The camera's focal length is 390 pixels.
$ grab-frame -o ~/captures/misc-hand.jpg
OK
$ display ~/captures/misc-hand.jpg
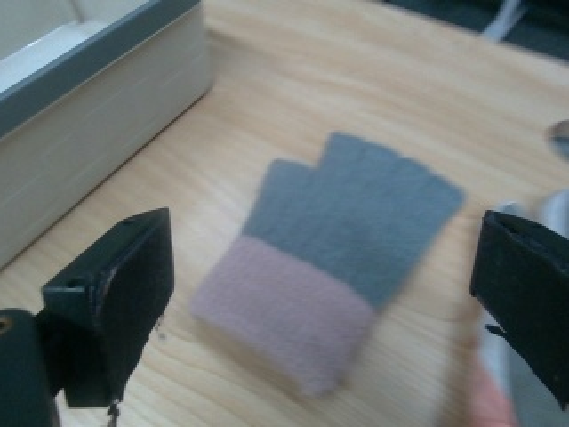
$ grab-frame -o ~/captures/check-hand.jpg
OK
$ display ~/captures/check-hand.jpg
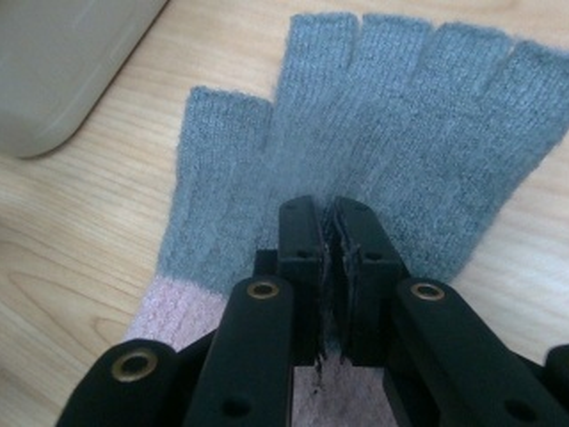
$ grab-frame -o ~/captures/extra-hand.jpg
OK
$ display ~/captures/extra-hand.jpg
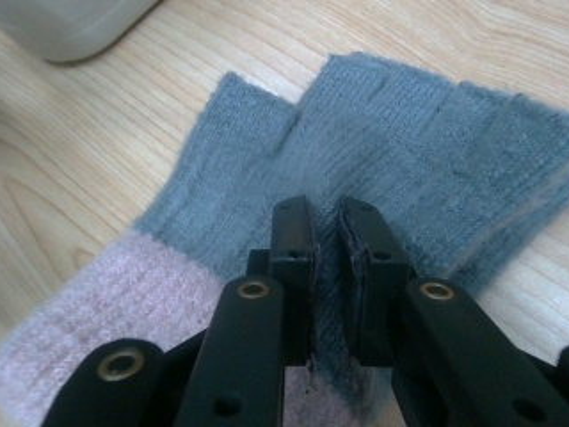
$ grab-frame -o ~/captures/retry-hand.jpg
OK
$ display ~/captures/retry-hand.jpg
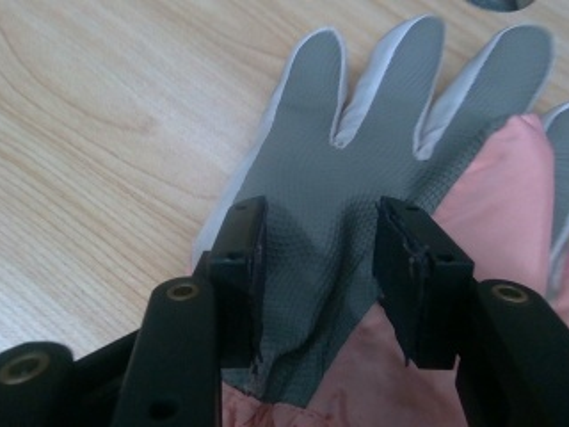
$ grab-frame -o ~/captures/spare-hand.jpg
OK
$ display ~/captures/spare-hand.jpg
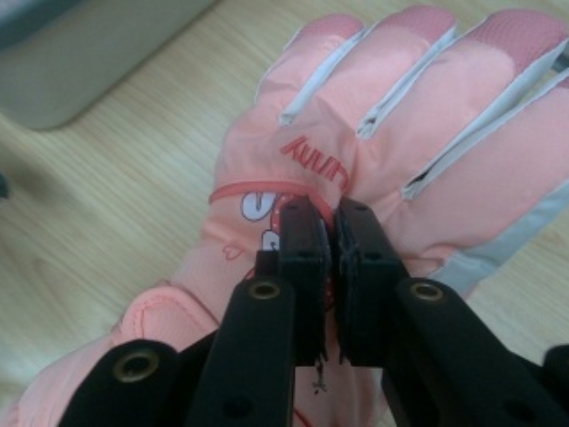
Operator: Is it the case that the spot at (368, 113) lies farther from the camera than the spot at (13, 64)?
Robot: No.
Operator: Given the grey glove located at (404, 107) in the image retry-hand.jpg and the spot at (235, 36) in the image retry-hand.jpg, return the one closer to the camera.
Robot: grey glove located at (404, 107) in the image retry-hand.jpg
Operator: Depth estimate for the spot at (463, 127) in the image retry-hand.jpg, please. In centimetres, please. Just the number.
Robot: 11.3
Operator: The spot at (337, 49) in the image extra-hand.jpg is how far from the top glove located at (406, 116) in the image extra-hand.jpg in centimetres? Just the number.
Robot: 5.8
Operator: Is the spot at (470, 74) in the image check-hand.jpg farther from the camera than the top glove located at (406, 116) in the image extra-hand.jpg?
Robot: No.
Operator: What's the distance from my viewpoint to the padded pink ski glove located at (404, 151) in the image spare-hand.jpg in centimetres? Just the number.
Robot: 11.9
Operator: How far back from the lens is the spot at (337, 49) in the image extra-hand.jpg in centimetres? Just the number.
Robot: 16.6
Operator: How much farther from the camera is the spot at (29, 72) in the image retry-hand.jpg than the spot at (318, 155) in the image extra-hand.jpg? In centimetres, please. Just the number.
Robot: 3.4
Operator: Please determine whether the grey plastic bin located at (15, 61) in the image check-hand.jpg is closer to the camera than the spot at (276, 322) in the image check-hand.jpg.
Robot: No.
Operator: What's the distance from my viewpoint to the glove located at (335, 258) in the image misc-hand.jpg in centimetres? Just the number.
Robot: 20.5
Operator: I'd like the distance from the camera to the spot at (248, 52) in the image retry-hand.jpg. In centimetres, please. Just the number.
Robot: 16.3
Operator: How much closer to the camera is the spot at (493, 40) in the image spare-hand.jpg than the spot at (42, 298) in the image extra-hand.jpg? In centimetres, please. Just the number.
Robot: 2.6
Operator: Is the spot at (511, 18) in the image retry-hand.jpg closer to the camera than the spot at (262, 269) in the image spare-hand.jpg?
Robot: No.
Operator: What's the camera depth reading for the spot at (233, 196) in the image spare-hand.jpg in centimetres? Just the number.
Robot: 12.3
